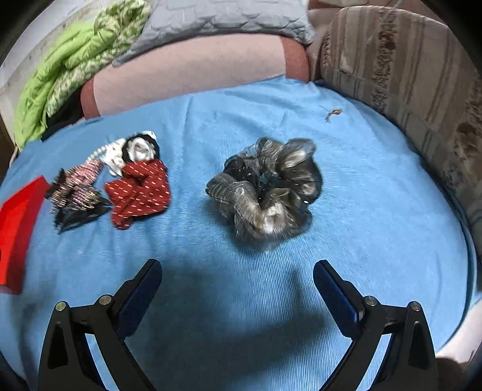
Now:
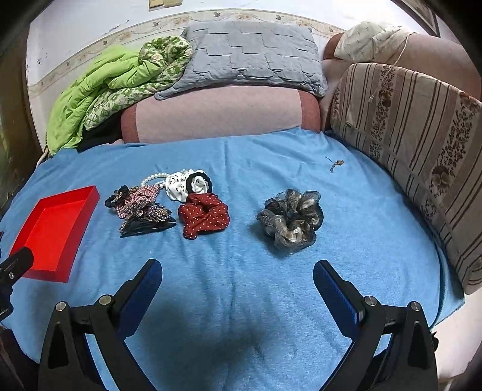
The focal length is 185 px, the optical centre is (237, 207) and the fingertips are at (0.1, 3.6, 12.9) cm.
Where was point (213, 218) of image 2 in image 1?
[144, 196]
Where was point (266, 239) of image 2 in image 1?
[229, 224]
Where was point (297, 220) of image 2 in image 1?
[276, 188]
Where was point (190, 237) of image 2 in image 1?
[120, 227]
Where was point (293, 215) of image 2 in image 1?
[270, 181]
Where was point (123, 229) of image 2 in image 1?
[58, 223]
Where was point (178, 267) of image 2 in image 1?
[107, 273]
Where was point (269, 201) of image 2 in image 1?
[231, 159]
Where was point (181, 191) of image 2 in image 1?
[118, 163]
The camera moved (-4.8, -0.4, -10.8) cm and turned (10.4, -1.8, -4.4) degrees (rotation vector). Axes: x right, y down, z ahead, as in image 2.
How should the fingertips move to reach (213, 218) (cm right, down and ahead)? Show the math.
Match in image 1: (144, 196)
Lens distortion: too large to triangulate
Depth by eye ≈ 27.1 cm
Right of the camera = (x − centre x) × depth ÷ focal length = (213 − 237) × 27.1 ÷ 185 = -3.5 cm
Down from the camera = (y − centre y) × depth ÷ focal length = (218 − 207) × 27.1 ÷ 185 = 1.6 cm
From the fingertips = (right, down, depth) − fingertips = (-3.5, 1.6, 27.1) − (0.1, 3.6, 12.9) = (-3.6, -2.0, 14.2) cm
Is that point where the fingertips would close? no
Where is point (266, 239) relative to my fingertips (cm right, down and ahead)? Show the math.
Match in image 1: (229, 224)
Lens distortion: small
Without the rotation = (229, 224) rotated by (-10.4, 1.8, 4.4) degrees = (232, 258)
Parallax in x = 232 − 266 = -34 px
Pixels from centre = 232 − 237 = -5 px
Depth = (focal length × move right − pixels from centre × move ahead) ÷ parallax = (185 × (-4.8) − (-5) × (-10.8)) ÷ (-34) = (-888 − 54) ÷ (-34) = -942 ÷ (-34) = 27.7 cm
Right of the camera ≈ 4.4 cm
Down from the camera ≈ 5.0 cm
From the fingertips = (right, down, depth) − fingertips = (4.4, 5.0, 27.7) − (0.1, 3.6, 12.9) = (4.3, 1.4, 14.8) cm
Is that point where the fingertips would close? no
